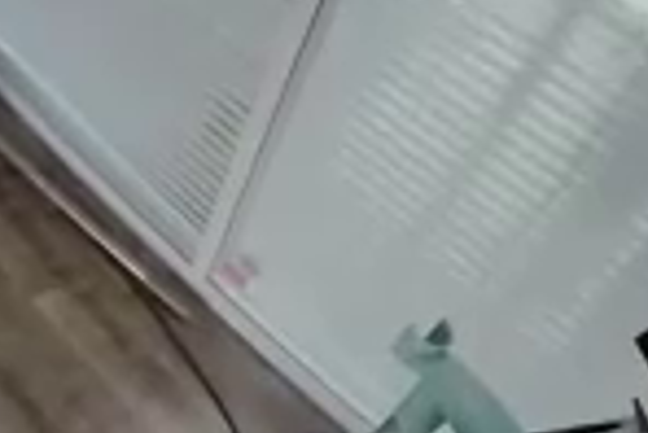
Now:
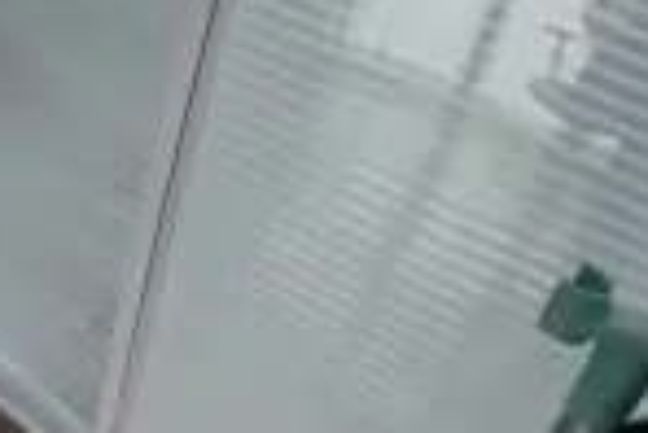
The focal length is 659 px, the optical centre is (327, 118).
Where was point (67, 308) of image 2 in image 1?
[196, 91]
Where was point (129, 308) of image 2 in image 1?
[271, 90]
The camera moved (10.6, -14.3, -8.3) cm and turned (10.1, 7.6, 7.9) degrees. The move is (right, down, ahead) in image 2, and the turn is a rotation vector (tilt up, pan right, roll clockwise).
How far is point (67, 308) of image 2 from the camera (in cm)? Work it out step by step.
Match in image 1: (196, 91)
Lens distortion: too large to triangulate
Estimated depth ≈ 99.9 cm
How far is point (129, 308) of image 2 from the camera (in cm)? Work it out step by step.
Match in image 1: (271, 90)
Lens distortion: too large to triangulate
Estimated depth ≈ 90.4 cm
